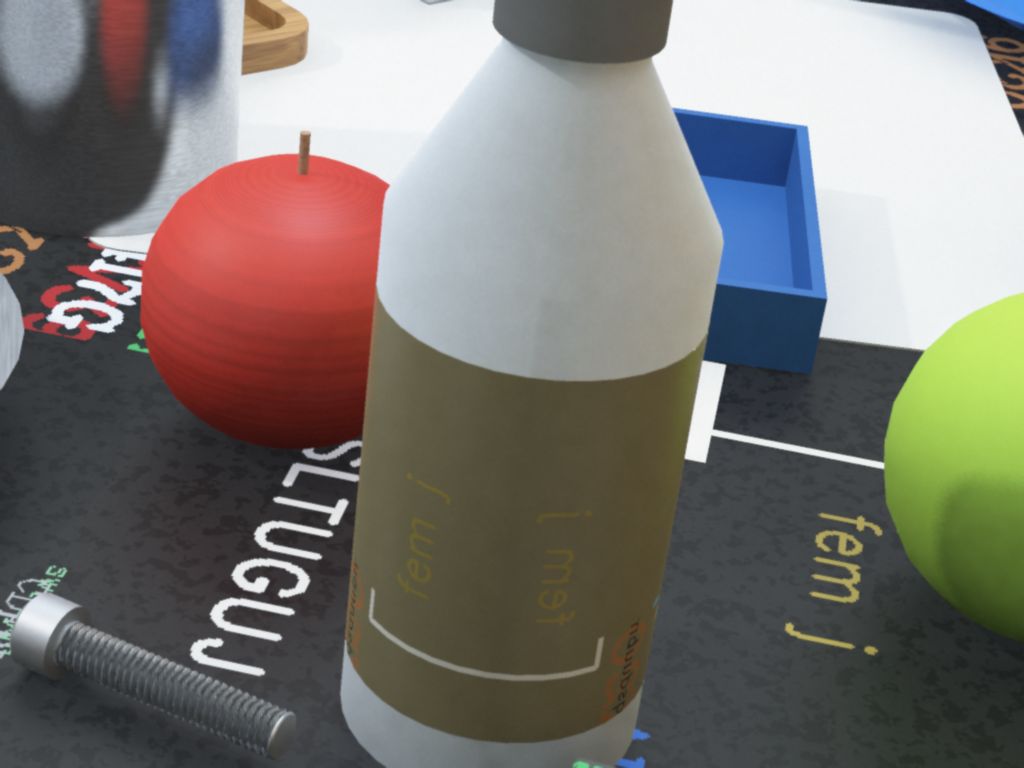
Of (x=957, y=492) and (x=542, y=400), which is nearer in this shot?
(x=542, y=400)

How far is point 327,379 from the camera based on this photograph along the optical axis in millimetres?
458

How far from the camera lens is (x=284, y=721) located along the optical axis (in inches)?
15.30

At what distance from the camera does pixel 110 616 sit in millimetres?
429

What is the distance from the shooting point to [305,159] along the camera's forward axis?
468 mm

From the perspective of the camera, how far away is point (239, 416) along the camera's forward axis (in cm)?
46.6

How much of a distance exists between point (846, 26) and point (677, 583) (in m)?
0.40

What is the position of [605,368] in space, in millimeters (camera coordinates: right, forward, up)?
(16, 346, 3)

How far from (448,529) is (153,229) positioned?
0.25 meters

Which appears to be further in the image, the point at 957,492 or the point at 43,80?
the point at 43,80

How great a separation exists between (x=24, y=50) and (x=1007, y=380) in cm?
28.1

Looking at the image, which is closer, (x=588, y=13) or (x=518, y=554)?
(x=588, y=13)

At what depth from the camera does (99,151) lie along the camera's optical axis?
563mm

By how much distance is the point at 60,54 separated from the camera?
0.55 m

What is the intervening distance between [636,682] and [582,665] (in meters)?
0.02

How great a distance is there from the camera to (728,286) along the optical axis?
0.54 meters

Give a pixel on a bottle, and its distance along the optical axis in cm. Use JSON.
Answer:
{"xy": [529, 401], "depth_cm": 34.7}

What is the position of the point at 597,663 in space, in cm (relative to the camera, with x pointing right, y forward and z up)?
(1.6, 38.2, -5.3)
